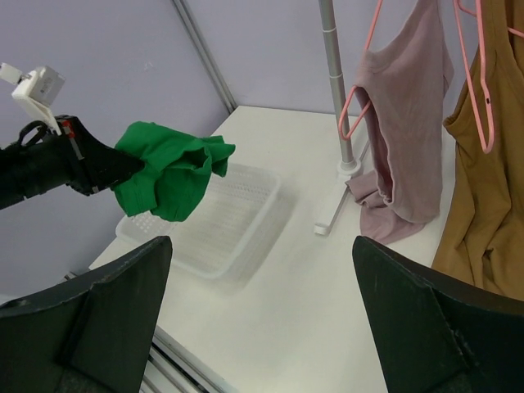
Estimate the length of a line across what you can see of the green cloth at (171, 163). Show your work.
Actual size ≈ 13.1 cm
Endpoints: (161, 217), (178, 131)
Size in pixels = √((178 - 161)² + (217 - 131)²) = 88 px
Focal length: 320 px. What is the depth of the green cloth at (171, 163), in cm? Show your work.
Distance from the camera = focal length · actual size / size in pixels = 320 · 13.1 / 88 = 47.6 cm
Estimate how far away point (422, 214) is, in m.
0.563
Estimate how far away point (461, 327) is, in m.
0.068
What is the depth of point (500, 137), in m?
0.493
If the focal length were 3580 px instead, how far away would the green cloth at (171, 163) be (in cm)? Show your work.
Distance from the camera = focal length · actual size / size in pixels = 3580 · 13.1 / 88 = 532.9 cm
